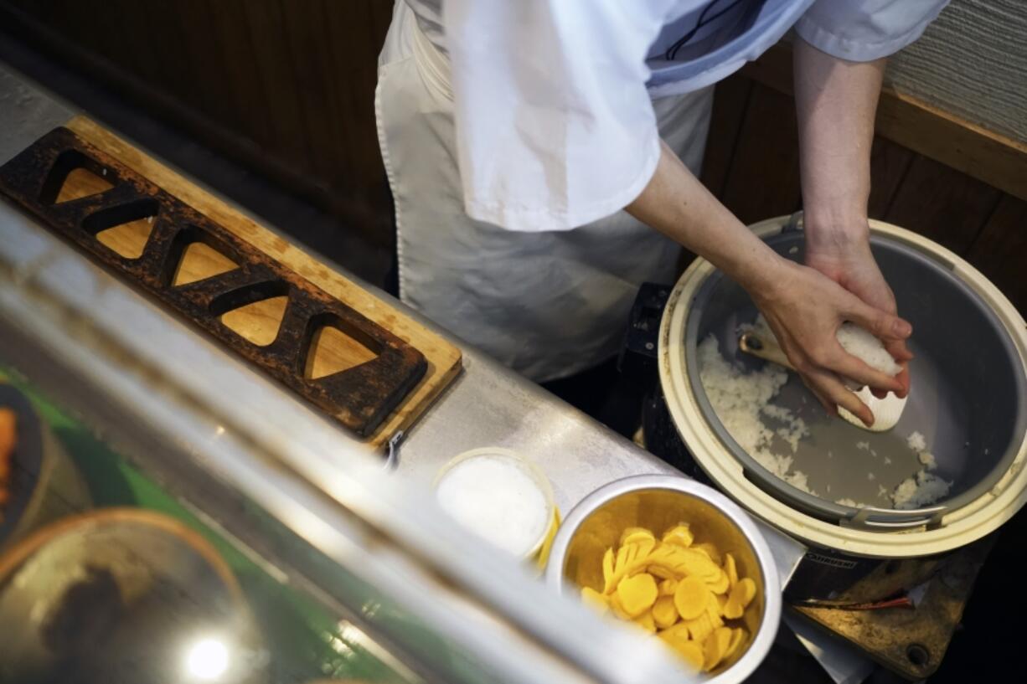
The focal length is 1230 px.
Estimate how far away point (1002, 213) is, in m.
1.329
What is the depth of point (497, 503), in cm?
95.3
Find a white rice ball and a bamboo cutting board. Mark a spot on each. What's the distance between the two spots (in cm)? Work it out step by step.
White rice ball: at (867, 348), depth ≈ 114.4 cm
Bamboo cutting board: at (271, 307), depth ≈ 109.1 cm
Gap across the image ≈ 54.3 cm
Depth gap = 114.4 − 109.1 = 5.3 cm
Total distance = √(gap across the image² + depth gap²) = √(54.3² + 5.3²) = 54.6 cm
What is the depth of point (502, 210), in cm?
94.3
